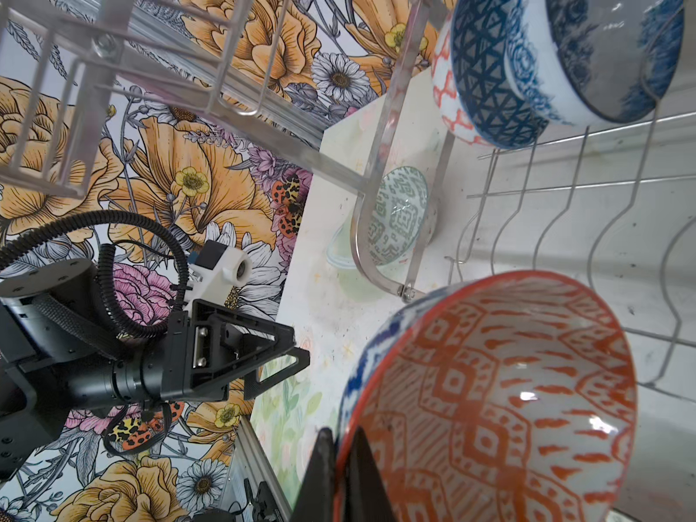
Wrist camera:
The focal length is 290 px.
the point at 648,21 vs the point at 375,52 nearer camera - the point at 648,21
the point at 523,71 vs the point at 367,71 nearer camera - the point at 523,71
the point at 660,274 vs the point at 338,207 nearer camera - the point at 660,274
